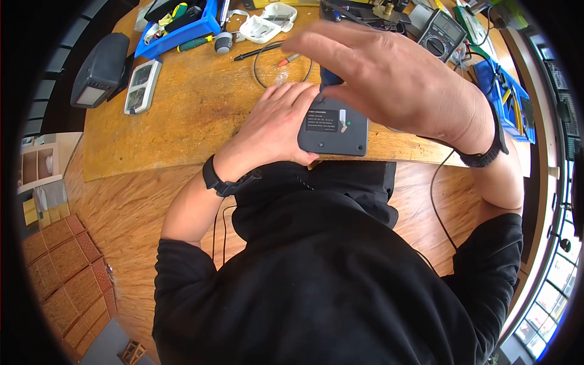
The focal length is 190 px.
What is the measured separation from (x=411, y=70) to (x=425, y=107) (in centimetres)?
2.8

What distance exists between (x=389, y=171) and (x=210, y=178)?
0.449 metres

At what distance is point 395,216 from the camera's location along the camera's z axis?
0.476 metres

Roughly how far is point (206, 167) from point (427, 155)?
0.426 metres

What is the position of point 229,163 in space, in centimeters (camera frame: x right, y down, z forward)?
(-10.1, -4.3, 23.9)

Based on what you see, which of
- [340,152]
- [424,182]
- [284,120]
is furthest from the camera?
[424,182]

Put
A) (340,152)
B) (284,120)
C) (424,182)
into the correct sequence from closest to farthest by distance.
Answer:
(284,120), (340,152), (424,182)

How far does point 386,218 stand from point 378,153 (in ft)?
0.702

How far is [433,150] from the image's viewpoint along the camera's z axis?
13.08 inches

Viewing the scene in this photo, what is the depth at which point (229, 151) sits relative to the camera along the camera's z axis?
9.56 inches

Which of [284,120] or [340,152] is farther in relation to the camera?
[340,152]

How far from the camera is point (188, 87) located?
30.1 cm

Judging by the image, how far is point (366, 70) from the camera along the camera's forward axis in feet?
0.322

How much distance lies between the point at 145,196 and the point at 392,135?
1829mm

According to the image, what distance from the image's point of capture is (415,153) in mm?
334

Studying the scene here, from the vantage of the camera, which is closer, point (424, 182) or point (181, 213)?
point (181, 213)

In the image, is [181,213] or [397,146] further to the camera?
[397,146]

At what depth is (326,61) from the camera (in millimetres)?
107

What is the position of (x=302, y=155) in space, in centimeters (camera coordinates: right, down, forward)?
(-0.1, -6.2, 29.2)

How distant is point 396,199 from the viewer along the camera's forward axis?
3.898ft

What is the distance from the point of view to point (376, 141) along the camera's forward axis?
329 mm

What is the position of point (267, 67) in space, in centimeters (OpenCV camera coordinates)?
(-7.0, -24.6, 29.5)

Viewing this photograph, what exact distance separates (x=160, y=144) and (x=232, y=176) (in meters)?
0.255
